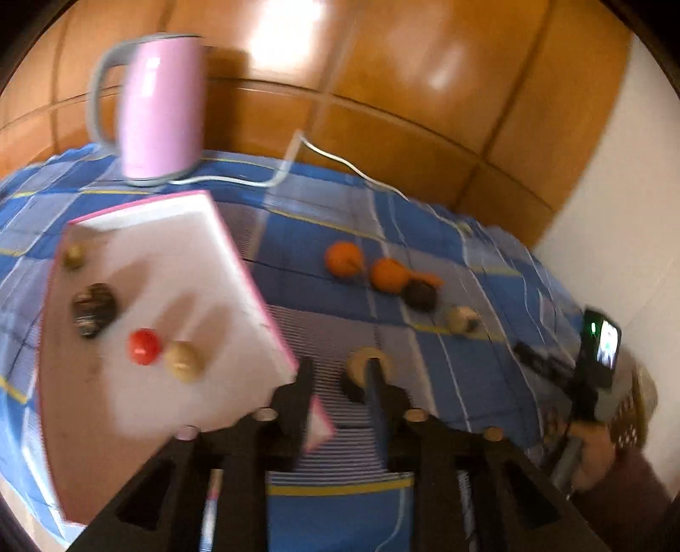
Input: To grasp the orange at (343, 257), what opening width is needed?
Output: Around 0.041 m
Input: So how far is the blue checked cloth at (341, 501) from the orange at (343, 257)?
Output: Around 0.221 m
